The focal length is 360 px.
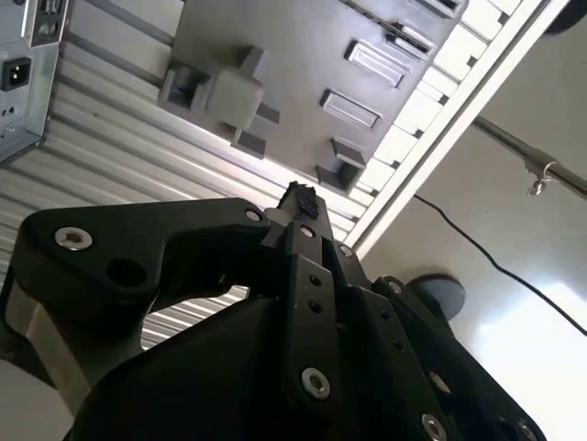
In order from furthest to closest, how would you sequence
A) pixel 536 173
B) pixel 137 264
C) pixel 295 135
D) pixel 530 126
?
pixel 530 126 > pixel 536 173 > pixel 295 135 > pixel 137 264

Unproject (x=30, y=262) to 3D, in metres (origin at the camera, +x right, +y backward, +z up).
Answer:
(-0.047, -0.065, -0.008)

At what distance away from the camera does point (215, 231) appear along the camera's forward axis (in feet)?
0.310

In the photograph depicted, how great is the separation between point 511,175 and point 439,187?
0.256m

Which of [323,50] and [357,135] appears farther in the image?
[357,135]

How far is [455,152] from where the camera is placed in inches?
48.60

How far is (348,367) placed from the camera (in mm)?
82

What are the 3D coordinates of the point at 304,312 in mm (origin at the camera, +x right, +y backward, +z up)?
(3, -79, -20)

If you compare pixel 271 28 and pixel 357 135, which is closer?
pixel 271 28

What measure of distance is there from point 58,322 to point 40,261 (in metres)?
0.012

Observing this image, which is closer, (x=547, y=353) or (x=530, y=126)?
(x=530, y=126)

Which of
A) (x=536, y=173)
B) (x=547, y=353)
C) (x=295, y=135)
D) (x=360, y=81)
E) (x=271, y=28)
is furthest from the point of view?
(x=547, y=353)

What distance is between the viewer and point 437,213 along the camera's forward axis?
136.3cm

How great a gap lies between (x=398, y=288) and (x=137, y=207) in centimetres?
8.0

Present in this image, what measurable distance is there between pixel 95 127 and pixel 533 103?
4.218 feet

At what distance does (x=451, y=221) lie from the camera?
4.527 feet

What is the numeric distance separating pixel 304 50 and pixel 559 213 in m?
1.472

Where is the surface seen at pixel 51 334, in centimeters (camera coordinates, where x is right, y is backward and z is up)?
(-4.4, -6.6, -2.1)

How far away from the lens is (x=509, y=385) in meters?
1.968

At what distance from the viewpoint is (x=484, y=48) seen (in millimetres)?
331

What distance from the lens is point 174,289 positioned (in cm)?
9.3

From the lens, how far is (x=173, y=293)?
93 millimetres

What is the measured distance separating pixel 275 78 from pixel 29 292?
0.305m
